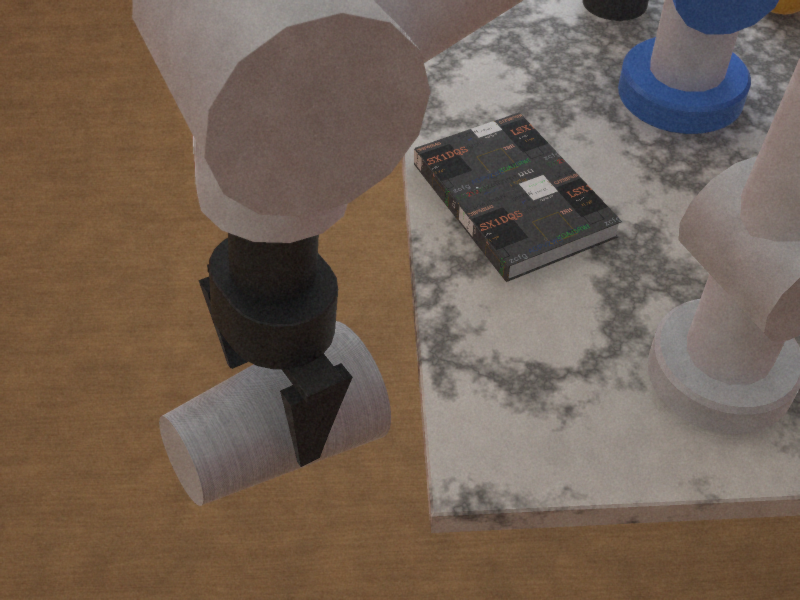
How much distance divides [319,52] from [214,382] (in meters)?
1.369

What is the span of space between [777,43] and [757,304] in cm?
56.7

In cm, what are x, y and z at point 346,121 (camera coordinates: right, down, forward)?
(-2.0, -6.6, 35.4)

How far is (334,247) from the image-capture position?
1852 millimetres

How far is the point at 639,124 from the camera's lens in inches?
38.93

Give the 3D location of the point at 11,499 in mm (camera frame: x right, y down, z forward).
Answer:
(-605, 311, 1501)

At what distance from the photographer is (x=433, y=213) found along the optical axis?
0.905 metres

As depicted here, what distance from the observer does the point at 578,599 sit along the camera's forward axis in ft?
4.572

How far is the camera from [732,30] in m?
0.895

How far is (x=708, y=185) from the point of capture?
66.2 cm

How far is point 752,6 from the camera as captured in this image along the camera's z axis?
87.6cm

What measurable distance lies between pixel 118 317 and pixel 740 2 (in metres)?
1.229

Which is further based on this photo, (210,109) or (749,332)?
(749,332)

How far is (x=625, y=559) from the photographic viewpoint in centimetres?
143.4

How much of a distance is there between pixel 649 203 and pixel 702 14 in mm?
177

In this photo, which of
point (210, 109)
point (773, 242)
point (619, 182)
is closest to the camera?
point (210, 109)
